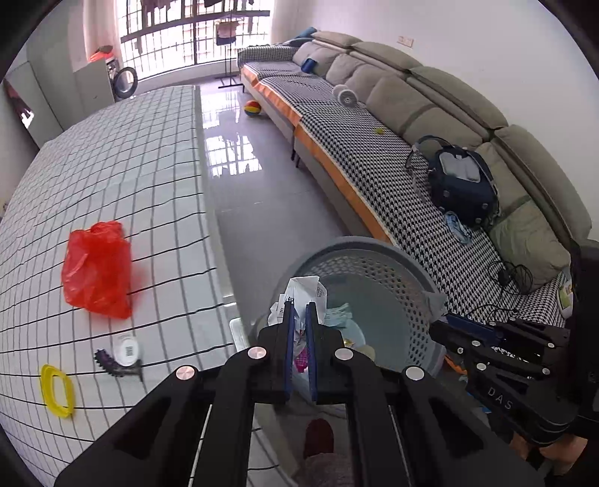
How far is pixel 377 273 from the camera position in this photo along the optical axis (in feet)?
1.293

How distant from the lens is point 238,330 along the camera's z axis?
0.231 metres

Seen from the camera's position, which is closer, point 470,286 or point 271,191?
point 470,286

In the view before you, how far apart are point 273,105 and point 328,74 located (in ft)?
2.267

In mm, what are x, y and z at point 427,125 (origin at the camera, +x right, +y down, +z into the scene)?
(708, -694, 990)

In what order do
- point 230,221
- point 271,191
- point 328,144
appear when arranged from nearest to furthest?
1. point 328,144
2. point 230,221
3. point 271,191

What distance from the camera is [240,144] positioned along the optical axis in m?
1.672

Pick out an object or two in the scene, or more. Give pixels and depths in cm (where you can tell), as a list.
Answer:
- yellow ring (56, 390)
- grey perforated basket (408, 262): 33.9 cm
- long houndstooth sofa (374, 150): 97.9 cm
- white round lid (127, 350): 19.4 cm
- crumpled white wrapper (305, 290)
- red plastic bag (97, 270)

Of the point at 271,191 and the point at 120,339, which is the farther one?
the point at 271,191

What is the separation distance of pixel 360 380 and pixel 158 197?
14.84 inches

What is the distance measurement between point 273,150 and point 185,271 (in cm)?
161.1

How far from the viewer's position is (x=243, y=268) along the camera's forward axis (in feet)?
3.601

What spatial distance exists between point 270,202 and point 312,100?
0.730m

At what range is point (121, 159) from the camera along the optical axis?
36.6cm

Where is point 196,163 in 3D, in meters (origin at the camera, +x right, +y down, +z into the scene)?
(-0.188, -0.159, 0.367)

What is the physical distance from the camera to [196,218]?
30.0 centimetres

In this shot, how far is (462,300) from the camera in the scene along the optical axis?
0.607 metres

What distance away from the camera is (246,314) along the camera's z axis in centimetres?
97.4
